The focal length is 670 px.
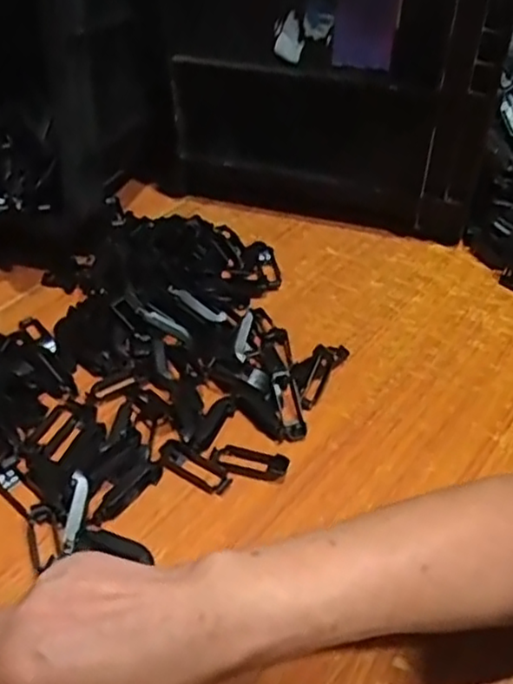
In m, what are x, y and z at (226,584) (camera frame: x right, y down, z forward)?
(-0.014, 0.111, 0.303)

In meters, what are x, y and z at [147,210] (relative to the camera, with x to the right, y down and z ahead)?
(-0.122, -0.146, 0.755)

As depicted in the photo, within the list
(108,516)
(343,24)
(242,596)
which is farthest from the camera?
(343,24)

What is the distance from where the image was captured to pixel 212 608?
0.294 m

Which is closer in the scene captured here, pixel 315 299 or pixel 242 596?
pixel 242 596

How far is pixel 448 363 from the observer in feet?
1.800

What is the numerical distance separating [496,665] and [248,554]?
170 millimetres

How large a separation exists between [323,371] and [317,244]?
0.182 metres

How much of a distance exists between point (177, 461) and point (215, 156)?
1.156ft

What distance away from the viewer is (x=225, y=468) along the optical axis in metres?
0.468

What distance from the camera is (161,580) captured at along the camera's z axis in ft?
1.017

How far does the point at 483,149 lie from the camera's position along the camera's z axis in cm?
60.1

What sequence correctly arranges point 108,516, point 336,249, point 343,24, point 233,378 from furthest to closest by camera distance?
point 336,249
point 343,24
point 233,378
point 108,516

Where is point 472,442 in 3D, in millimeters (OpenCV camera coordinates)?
(161, 75, 490)

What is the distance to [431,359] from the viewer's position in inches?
21.78

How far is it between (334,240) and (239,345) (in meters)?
0.195

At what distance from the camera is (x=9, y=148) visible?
0.578 m

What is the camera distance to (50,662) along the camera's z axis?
0.282 metres

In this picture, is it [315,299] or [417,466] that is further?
[315,299]

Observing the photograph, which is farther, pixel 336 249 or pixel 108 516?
pixel 336 249

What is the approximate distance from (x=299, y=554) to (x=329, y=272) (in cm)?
36.7

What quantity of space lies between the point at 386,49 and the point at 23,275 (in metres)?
0.382

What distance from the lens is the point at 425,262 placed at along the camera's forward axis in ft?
2.111
